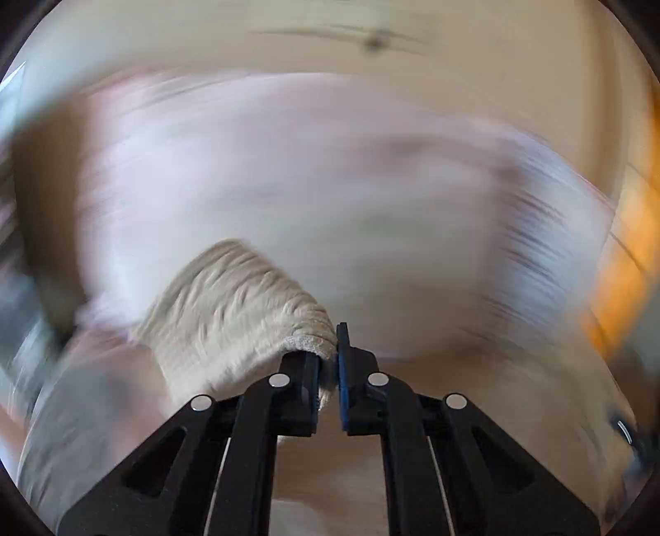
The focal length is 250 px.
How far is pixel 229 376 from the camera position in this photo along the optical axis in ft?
0.391

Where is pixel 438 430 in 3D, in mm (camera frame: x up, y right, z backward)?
(-46, 34, -62)

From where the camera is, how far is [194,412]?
61mm

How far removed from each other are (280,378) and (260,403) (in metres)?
0.014

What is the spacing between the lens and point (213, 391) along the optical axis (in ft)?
0.387

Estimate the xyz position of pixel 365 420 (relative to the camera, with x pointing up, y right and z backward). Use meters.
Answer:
(-0.041, 0.012, -0.065)

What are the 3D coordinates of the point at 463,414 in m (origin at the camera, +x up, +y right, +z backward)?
(-0.039, 0.040, -0.059)

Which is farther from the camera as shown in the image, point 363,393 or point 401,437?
point 363,393

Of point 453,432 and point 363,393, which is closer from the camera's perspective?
point 453,432

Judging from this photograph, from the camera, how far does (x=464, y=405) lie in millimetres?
62

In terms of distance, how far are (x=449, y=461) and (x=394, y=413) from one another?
0.075ft

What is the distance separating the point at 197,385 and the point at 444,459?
124mm

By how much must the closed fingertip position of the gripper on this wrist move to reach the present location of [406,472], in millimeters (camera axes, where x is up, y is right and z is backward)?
(-7, 18, 89)

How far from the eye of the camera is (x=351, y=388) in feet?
0.250

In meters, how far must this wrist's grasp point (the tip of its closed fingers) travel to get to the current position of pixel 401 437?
0.081

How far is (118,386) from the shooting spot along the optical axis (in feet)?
0.677

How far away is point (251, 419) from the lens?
59 millimetres

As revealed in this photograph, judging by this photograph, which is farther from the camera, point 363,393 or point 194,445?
point 363,393

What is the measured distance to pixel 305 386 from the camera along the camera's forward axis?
79 millimetres

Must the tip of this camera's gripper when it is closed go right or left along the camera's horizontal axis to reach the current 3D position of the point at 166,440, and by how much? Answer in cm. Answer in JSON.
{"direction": "left", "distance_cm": 4.4}

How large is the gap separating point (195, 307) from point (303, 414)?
0.095m

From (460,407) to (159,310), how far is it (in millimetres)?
155

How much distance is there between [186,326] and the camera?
129mm

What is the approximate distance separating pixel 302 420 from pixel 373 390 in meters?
0.024
